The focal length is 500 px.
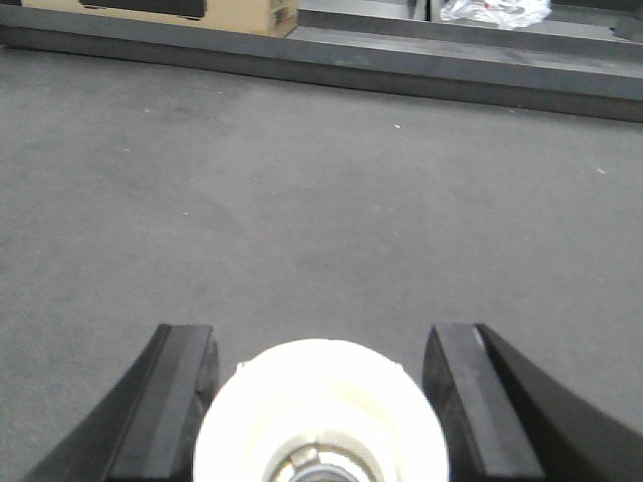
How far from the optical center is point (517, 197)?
2.232 feet

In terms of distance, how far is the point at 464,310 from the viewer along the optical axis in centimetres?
51.9

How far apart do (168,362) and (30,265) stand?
522 mm

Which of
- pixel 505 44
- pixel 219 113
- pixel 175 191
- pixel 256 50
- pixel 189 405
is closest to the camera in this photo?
pixel 189 405

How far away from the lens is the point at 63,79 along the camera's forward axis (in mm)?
885

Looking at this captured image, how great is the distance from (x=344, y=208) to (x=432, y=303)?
0.181 metres

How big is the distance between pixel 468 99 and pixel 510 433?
0.881m

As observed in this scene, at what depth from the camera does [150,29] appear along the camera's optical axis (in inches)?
35.54

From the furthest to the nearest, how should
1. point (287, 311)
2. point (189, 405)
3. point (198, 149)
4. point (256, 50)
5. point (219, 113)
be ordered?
point (256, 50) > point (219, 113) > point (198, 149) > point (287, 311) > point (189, 405)

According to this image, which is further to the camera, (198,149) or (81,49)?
(81,49)

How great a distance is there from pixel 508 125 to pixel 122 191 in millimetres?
615

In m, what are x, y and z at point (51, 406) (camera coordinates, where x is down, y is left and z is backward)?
(0.150, 0.223, -0.414)

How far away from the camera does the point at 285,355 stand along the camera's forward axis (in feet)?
0.348

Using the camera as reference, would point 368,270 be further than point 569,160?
No

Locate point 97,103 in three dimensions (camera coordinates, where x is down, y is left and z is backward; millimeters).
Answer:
(-199, 368, -823)

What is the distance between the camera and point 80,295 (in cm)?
50.8

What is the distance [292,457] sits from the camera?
94 millimetres

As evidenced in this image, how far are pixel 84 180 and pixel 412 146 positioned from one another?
47.0cm

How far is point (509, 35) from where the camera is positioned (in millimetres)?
1043

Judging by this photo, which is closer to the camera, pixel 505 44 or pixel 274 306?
pixel 274 306

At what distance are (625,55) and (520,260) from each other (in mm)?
718

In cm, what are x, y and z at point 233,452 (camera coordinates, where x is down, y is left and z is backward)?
(4.0, 1.6, -8.8)

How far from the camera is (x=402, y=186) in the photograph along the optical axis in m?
0.689
